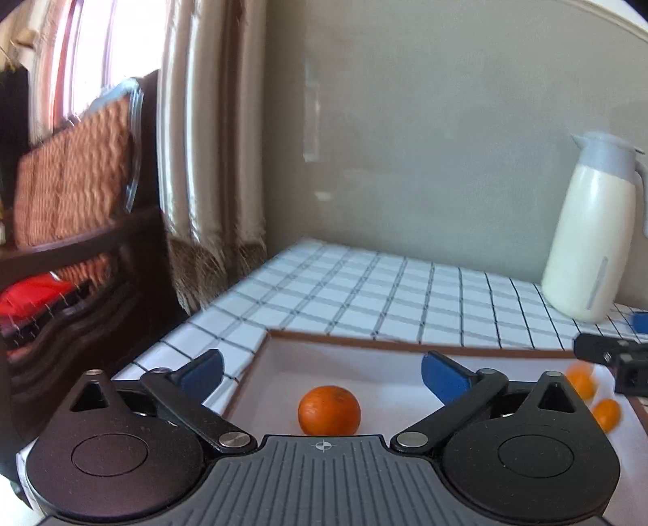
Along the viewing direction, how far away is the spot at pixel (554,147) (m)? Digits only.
0.353
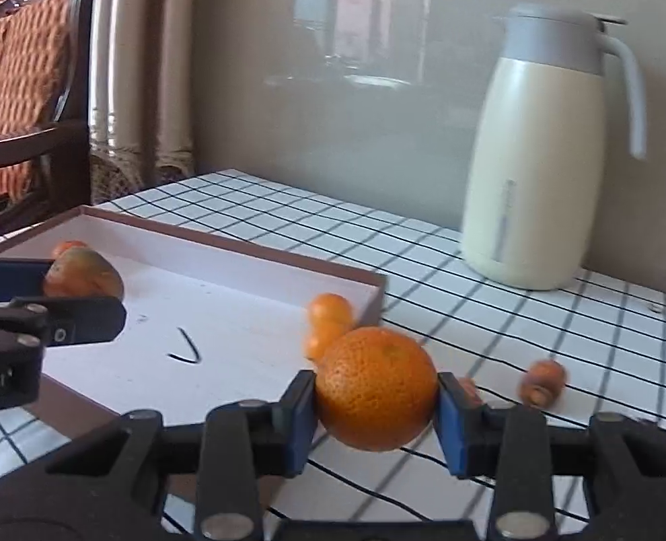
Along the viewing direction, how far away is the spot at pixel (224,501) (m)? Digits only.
0.064
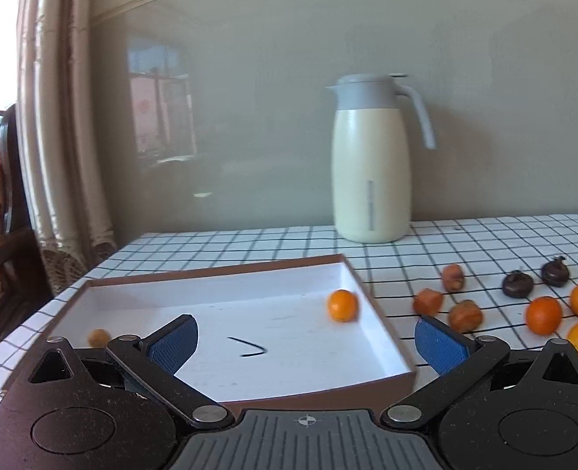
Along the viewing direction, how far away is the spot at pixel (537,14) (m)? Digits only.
0.442
